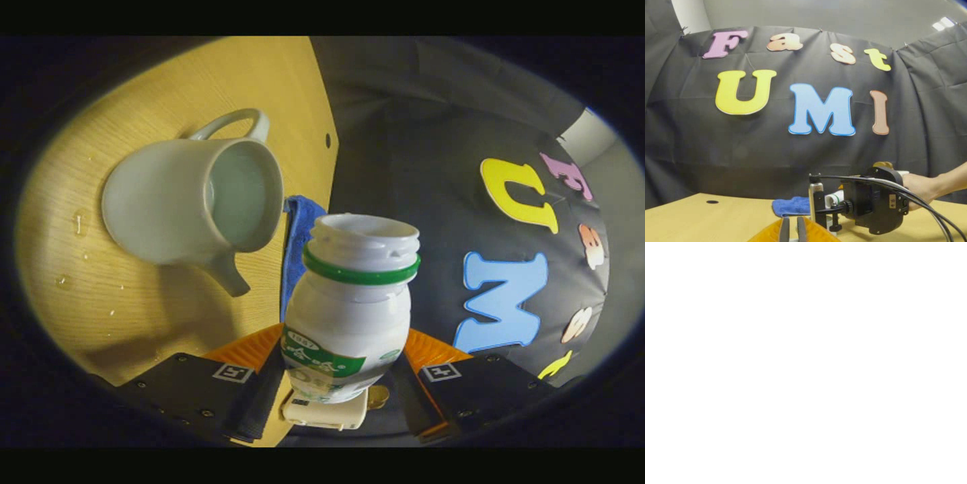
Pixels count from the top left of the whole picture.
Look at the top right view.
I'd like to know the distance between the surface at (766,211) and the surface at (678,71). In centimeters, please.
About 107 centimeters
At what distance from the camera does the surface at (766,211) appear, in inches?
About 21 inches
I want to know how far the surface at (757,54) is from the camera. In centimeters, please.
About 98 centimeters
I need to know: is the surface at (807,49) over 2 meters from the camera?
No
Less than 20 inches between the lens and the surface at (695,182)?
No
